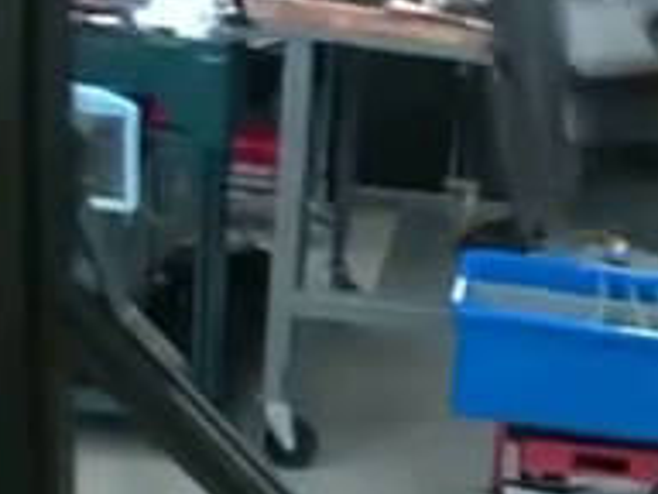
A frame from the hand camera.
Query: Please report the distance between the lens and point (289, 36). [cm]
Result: 223.5
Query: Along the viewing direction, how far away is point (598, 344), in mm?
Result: 1842
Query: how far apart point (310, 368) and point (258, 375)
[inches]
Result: 13.5
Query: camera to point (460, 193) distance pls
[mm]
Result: 3309
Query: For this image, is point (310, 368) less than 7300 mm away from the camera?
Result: yes
